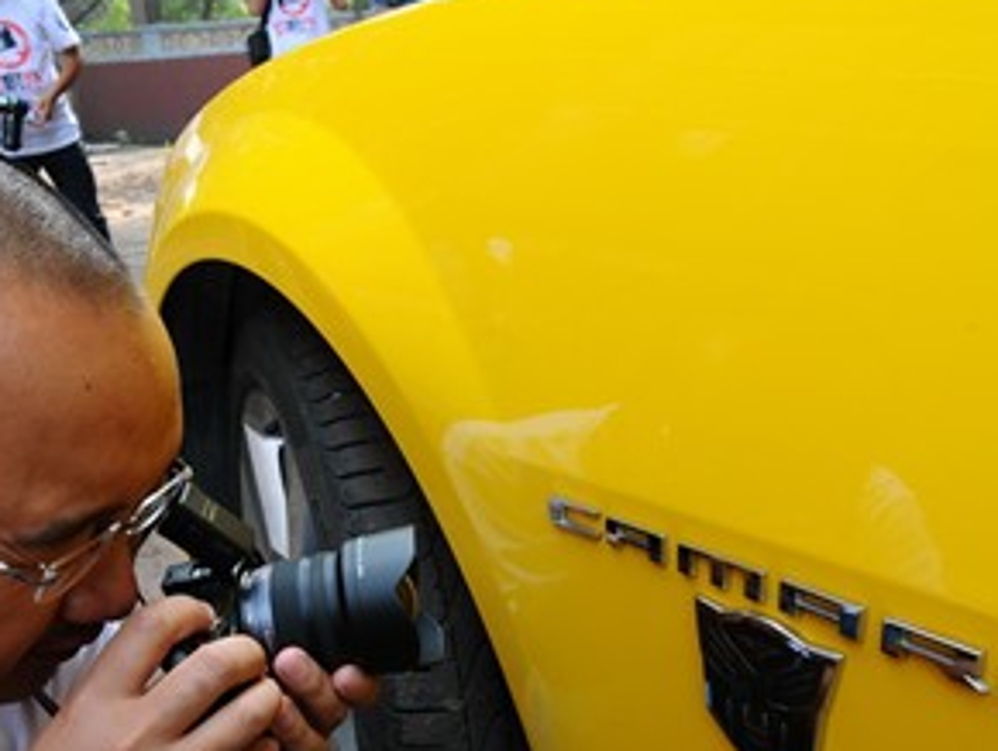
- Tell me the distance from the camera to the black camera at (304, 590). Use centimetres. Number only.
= 72.9
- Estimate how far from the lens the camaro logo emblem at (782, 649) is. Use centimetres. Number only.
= 70.5
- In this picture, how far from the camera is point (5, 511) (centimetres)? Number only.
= 70.5
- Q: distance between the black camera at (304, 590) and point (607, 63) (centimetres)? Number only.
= 29.4
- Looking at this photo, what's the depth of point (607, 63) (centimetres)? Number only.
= 77.2
